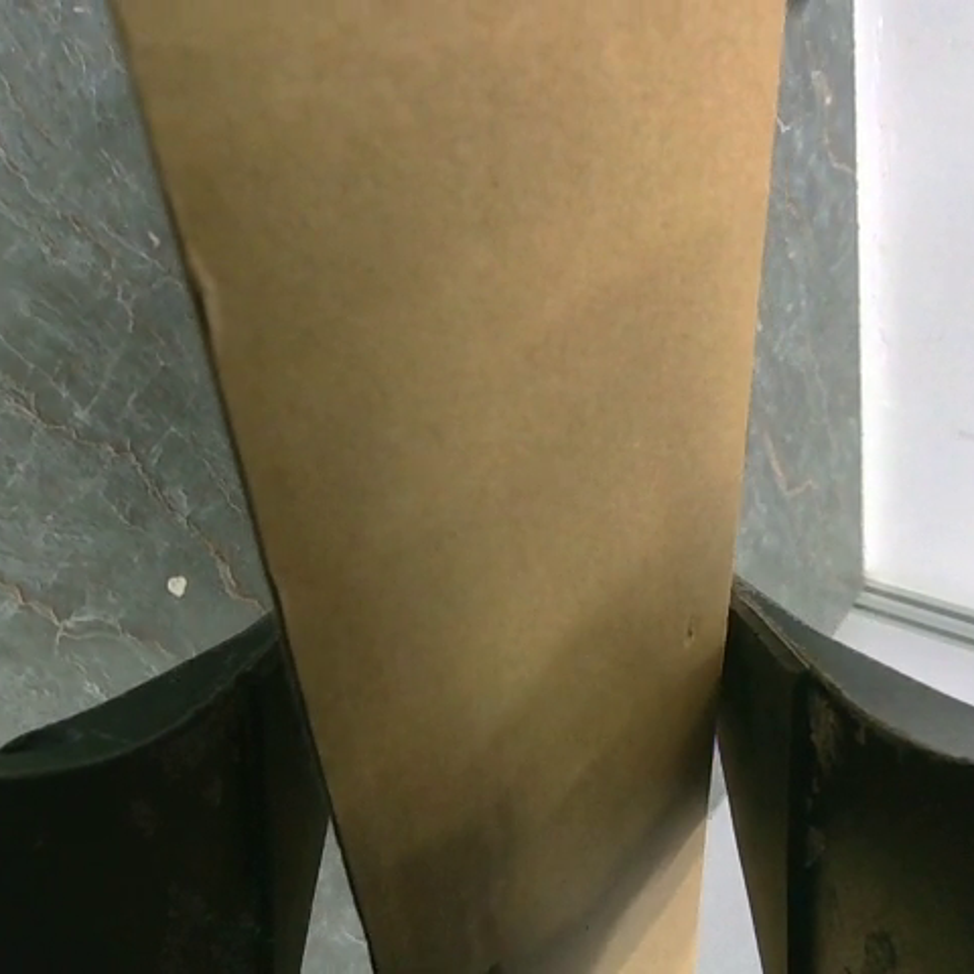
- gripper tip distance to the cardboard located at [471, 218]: 0.09 metres
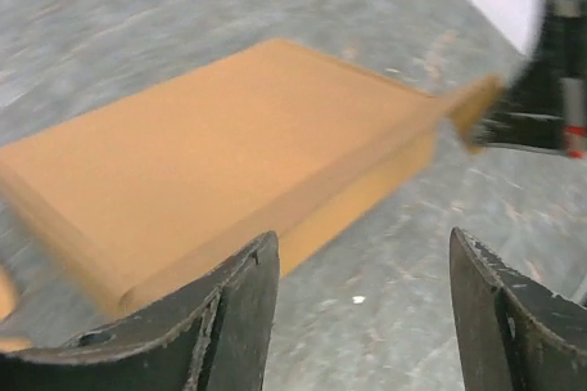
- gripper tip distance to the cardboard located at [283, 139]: 0.20 metres
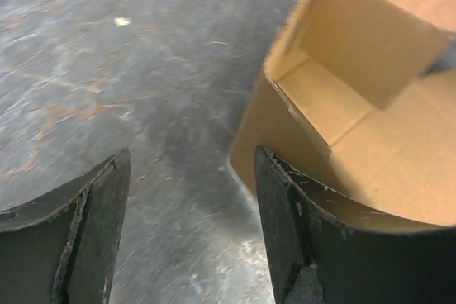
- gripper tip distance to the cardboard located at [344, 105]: 0.14 metres
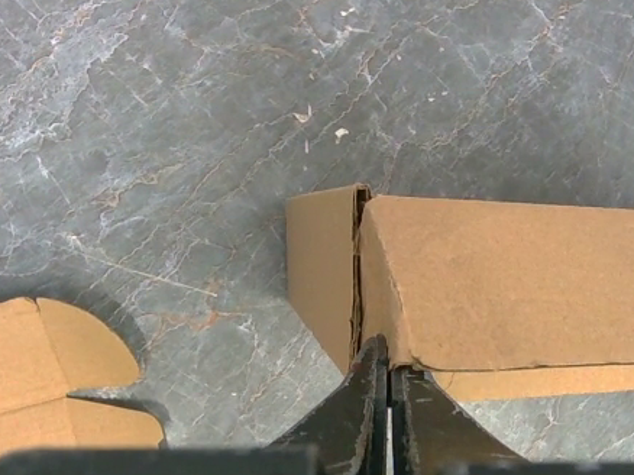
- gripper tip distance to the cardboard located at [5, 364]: 0.24 metres
